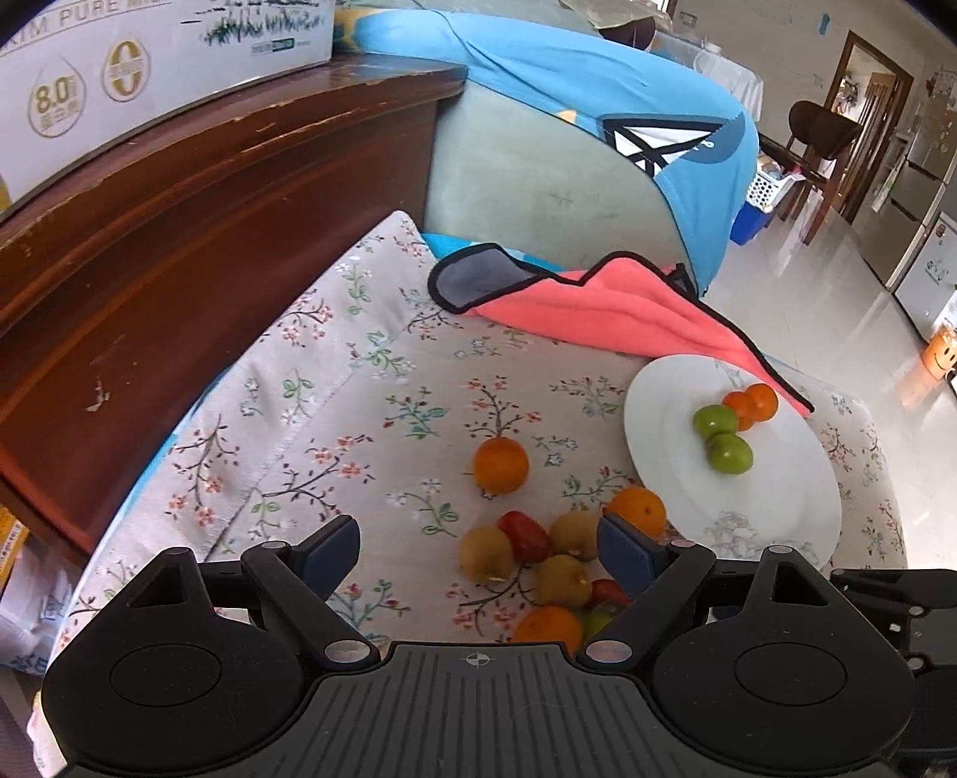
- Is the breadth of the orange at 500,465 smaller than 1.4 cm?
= no
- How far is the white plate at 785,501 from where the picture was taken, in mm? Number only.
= 274
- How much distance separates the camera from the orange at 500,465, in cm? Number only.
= 23.6
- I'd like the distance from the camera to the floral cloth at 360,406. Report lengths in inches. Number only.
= 10.9
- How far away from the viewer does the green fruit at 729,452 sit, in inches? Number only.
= 10.5
